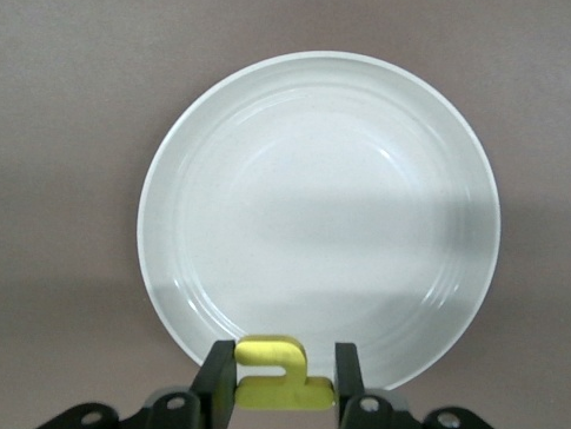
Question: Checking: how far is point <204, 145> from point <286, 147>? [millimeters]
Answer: 46 mm

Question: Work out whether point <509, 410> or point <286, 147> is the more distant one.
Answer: point <509, 410>

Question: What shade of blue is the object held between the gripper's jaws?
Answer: The object held between the jaws is yellow, not blue.

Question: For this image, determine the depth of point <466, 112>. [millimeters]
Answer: 262 mm

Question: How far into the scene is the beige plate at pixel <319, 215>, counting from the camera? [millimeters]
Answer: 267 mm

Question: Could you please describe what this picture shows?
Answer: A black gripper holds a yellow object shaped like the numeral 2 in front of a round, off-white plate on a plain brownish-grey surface.

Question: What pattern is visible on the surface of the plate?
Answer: Faint concentric rings

